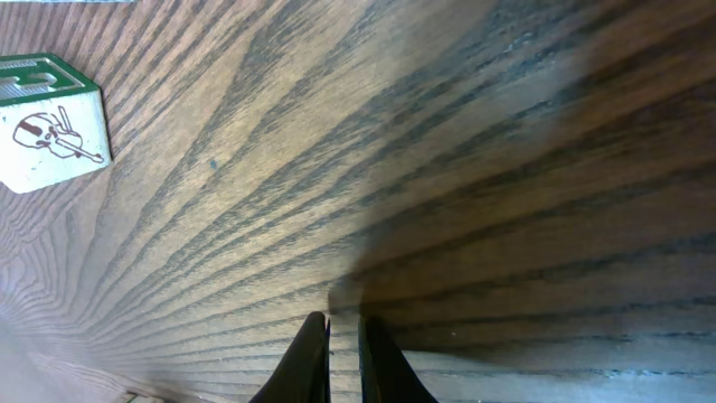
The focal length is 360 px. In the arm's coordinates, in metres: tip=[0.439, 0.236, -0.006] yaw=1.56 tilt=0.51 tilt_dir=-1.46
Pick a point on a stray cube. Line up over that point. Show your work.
Stray cube: at (53, 127)
Spot straight below the gripper: (361, 322)
Error right in the image ≈ -0.100 m
Error up in the image ≈ 0.043 m
Image right, in the arm's axes = (cos(yaw), sin(yaw)) = (cos(1.56), sin(1.56)) = (0.011, 1.000)
Image up, in the arm's axes = (-sin(yaw), cos(yaw)) = (-1.000, 0.011)
Move = error right × image right + error up × image up = -0.100 × (0.011, 1.000) + 0.043 × (-1.000, 0.011) = (-0.044, -0.100) m
New position = tip + move = (0.439, 0.236) + (-0.044, -0.100) = (0.395, 0.136) m
Distance to move = √((-0.044)² + (-0.100)²) = 0.109 m
Lined up before the move (within 0.02 m)? 0.109 ≥ 0.02, so no
